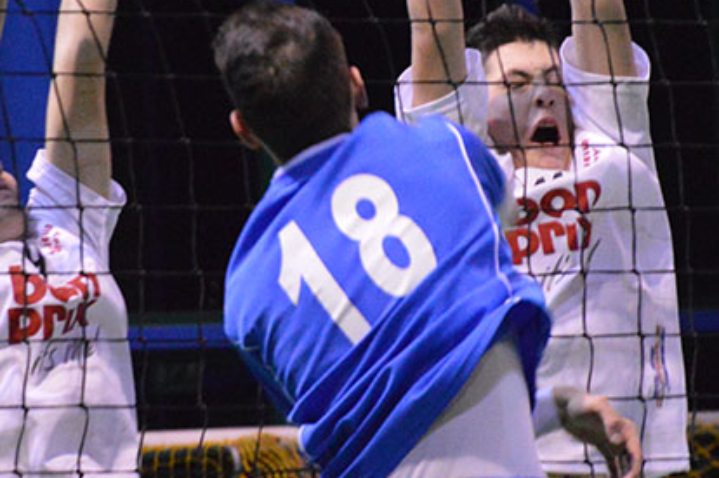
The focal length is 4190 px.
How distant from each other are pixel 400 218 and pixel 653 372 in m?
2.53

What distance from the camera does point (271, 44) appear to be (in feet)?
22.6

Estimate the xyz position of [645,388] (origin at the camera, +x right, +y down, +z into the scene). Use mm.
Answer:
(617, 323, 9053)

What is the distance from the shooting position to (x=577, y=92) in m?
9.21

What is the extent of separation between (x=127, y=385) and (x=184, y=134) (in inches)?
230

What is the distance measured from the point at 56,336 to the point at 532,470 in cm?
226

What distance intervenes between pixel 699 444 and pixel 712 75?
232cm

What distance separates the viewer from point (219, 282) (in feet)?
50.3

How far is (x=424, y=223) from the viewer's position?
21.6 ft

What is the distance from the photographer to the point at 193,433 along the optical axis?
40.2 feet

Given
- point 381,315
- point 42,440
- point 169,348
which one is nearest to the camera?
point 381,315

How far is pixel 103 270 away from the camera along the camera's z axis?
8.80 m

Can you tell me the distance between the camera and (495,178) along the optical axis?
22.6 feet

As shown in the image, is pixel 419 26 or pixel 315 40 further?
pixel 419 26

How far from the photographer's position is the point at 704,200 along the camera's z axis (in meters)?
16.7

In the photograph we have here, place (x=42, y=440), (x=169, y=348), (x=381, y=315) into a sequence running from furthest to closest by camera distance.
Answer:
1. (x=169, y=348)
2. (x=42, y=440)
3. (x=381, y=315)

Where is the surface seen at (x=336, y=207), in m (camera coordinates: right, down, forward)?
(-0.04, -0.05, 6.70)

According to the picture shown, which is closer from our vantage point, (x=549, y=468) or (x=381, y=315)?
(x=381, y=315)

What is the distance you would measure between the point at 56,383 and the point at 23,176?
517 centimetres

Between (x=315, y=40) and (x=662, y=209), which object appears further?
(x=662, y=209)

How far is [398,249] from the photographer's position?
6.55 m

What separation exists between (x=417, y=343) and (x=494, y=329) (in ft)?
0.40

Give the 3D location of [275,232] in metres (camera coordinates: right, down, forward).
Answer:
(-0.14, -0.01, 6.84)
